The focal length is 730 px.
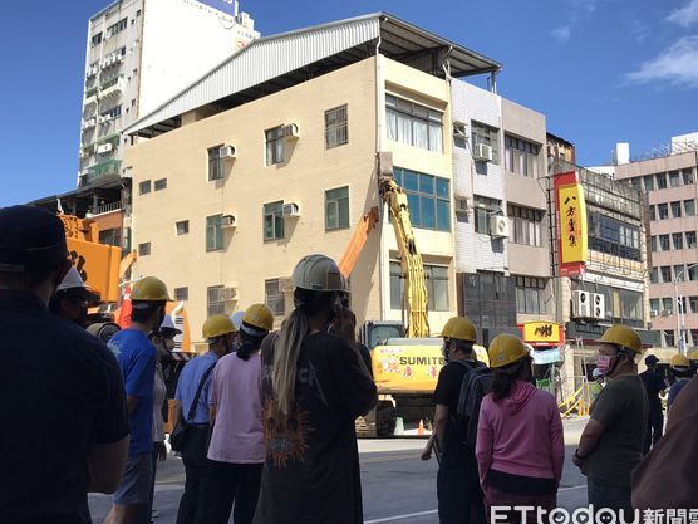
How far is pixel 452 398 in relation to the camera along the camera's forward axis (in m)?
5.45

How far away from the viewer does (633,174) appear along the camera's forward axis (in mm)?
72535

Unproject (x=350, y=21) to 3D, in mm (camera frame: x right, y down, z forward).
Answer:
(73, -9399, 28649)

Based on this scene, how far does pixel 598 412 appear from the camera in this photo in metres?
4.79

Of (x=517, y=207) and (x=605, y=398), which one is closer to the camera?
(x=605, y=398)

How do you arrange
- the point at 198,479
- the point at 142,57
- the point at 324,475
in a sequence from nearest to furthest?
the point at 324,475 → the point at 198,479 → the point at 142,57

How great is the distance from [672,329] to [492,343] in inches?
2718

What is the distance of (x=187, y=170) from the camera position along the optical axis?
34362 mm

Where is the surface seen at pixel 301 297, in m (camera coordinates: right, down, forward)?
(-0.22, 0.16, 3.39)

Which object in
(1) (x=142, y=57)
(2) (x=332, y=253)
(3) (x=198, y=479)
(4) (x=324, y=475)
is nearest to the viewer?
(4) (x=324, y=475)

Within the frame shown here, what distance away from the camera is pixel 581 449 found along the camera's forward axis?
481 cm

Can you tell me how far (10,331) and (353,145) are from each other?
25879mm

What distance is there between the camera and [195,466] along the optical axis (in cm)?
614

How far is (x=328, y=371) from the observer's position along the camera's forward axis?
3202mm

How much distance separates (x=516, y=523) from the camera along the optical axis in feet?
14.6

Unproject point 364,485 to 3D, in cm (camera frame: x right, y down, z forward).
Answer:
(22, 311, 1021)

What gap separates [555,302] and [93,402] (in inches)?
1292

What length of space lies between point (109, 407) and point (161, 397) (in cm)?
377

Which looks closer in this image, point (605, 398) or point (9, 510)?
point (9, 510)

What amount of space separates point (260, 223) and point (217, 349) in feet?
78.9

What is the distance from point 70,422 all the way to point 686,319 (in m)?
71.3

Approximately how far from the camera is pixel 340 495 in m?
3.16

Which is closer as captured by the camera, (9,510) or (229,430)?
(9,510)
